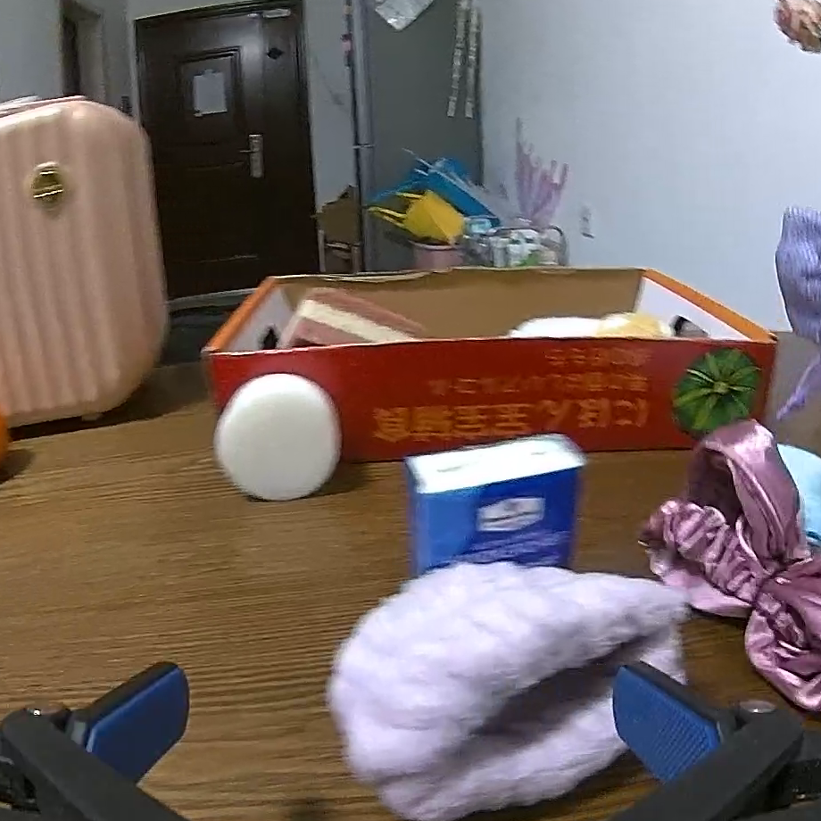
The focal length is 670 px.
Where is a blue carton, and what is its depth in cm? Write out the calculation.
Position in the image: (496, 516)
Endpoints: (409, 510), (578, 499)
Apparent size = sqrt((578 - 409)^2 + (510 - 499)^2) = 169 px
Real size: about 5.5 cm
Distance = focal length * real size / apparent size = 670 * 5.5 / 169 = 21.8 cm
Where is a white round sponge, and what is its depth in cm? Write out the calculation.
Position in the image: (277, 435)
Endpoints: (213, 437), (342, 437)
Apparent size = 342 - 213 = 129 px
Real size: about 6.5 cm
Distance = focal length * real size / apparent size = 670 * 6.5 / 129 = 33.8 cm
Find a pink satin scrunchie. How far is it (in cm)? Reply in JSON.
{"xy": [782, 569], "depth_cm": 21.5}
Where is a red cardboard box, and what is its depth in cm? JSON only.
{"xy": [496, 418], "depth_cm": 36.5}
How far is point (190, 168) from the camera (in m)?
4.082
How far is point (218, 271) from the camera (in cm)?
450.4
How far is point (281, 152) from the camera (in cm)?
414.5
